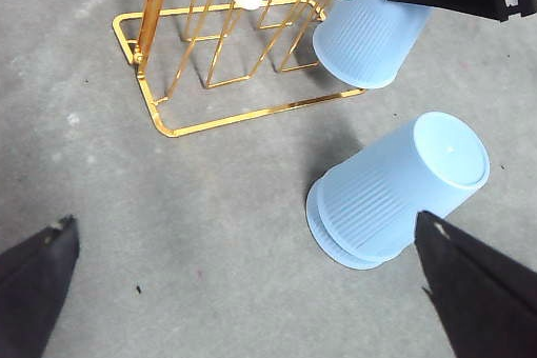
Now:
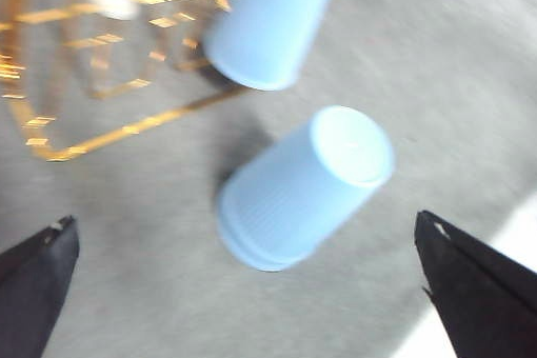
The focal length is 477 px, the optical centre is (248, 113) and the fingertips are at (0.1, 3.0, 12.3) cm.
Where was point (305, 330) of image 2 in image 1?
[383, 330]
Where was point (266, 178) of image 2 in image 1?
[361, 174]
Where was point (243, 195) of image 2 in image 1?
[334, 191]
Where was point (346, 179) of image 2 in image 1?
[445, 179]
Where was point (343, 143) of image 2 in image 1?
[442, 145]
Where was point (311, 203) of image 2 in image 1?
[405, 201]
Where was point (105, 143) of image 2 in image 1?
[214, 127]
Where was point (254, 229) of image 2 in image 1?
[342, 224]
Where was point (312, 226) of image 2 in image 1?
[403, 225]
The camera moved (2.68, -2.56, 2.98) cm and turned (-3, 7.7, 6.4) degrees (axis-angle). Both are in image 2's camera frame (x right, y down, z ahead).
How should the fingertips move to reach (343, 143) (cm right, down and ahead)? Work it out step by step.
In image 1: (442, 145)
Lens distortion: small
Corrected for the turn = (442, 145) rotated by (3, -7.7, -6.4) degrees = (372, 102)
Parallax in y = 102 − 143 = -41 px
Pixels from centre = 102 − 113 = -11 px
Depth = (focal length × move down − pixels from centre × move ahead) / parallax = (477 × (-2.56) − (-11) × 2.98) / (-41) = (-1221.12 − (-32.78)) / (-41) = -1188.34 / (-41) = 29.0 cm
Right of the camera = (x − centre x) × depth / focal length = (343 − 248) × 29.0 / 477 = 5.8 cm
Down from the camera = (y − centre y) × depth / focal length = (143 − 113) × 29.0 / 477 = 1.8 cm
Offset = (right, down, depth) − fingertips = (5.8, 1.8, 29.0) − (0.1, 3.0, 12.3) = (5.7, -1.2, 16.7) cm
Between the fingers? no
